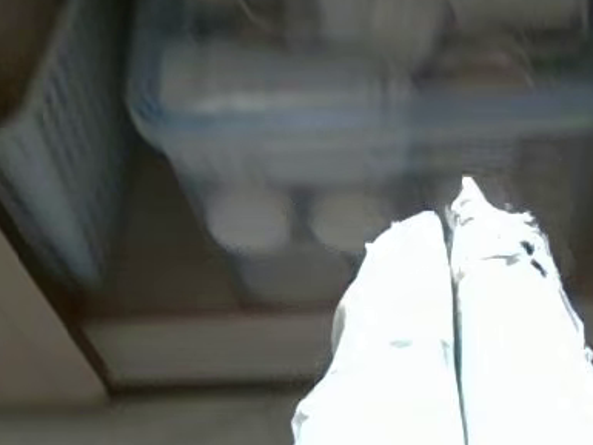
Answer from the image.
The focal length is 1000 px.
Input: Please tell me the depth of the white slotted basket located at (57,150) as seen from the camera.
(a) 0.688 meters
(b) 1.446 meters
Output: (a)
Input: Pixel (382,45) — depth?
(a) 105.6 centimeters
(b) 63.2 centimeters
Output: (b)
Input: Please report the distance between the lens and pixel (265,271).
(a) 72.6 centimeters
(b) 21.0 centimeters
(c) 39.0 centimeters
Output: (a)
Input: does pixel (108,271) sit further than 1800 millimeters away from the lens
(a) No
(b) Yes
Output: (a)
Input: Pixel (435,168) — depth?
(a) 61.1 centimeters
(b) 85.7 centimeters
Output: (a)
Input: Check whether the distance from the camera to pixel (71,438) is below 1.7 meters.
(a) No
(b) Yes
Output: (b)
